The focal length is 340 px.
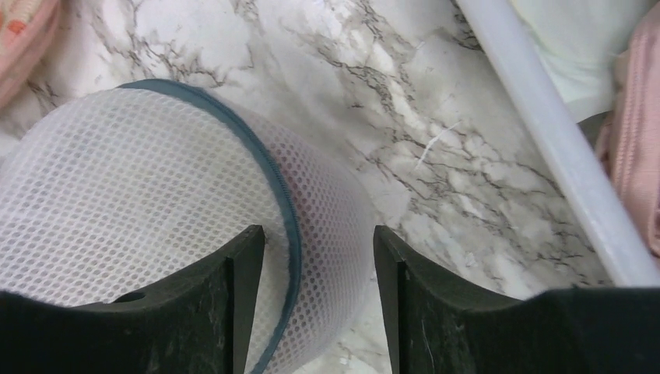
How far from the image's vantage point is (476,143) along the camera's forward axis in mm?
219

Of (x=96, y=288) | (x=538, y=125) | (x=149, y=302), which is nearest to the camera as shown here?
(x=149, y=302)

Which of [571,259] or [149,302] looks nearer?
[149,302]

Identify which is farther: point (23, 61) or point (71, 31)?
point (71, 31)

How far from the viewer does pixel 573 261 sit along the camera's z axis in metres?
0.21

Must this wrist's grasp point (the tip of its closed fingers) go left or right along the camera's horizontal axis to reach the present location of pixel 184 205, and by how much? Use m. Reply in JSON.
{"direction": "left", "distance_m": 0.064}

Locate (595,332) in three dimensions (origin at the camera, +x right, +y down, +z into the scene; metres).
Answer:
(0.025, 0.013, 0.031)

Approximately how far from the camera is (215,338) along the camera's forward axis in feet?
0.29

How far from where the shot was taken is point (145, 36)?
0.26 metres

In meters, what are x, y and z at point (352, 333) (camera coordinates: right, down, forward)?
(0.015, 0.109, 0.254)

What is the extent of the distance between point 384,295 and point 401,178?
12.1 centimetres

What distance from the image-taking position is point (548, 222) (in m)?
0.21

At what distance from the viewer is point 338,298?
0.636 ft

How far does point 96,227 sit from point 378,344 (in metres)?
0.20

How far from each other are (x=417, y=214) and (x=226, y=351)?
6.56 inches

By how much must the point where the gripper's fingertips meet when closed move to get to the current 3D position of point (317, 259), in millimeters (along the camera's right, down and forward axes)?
(-1, 18, 25)

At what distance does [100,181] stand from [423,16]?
0.21m

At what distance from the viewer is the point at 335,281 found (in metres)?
0.19

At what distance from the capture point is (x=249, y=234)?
130mm

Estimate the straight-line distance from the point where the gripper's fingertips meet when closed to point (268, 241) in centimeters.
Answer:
2.7

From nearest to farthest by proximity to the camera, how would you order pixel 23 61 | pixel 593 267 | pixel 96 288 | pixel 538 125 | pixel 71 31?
pixel 538 125 → pixel 96 288 → pixel 593 267 → pixel 23 61 → pixel 71 31

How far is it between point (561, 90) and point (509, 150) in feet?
0.20

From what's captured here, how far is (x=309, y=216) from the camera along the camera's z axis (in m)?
0.17

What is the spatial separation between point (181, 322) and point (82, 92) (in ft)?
0.99

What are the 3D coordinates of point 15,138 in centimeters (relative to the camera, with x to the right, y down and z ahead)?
(-29.1, -4.7, 30.6)

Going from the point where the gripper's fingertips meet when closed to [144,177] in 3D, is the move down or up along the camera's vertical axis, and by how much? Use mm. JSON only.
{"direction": "up", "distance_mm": 24}
